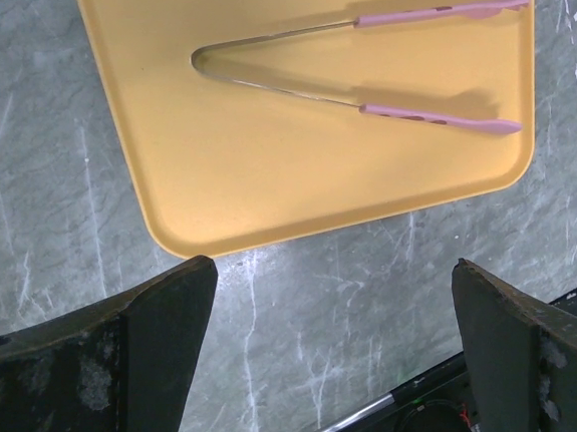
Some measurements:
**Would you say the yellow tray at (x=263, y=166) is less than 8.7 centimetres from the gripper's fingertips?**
no

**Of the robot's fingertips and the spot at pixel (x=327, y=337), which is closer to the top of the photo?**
the robot's fingertips

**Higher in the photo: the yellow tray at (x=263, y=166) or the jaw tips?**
the yellow tray at (x=263, y=166)

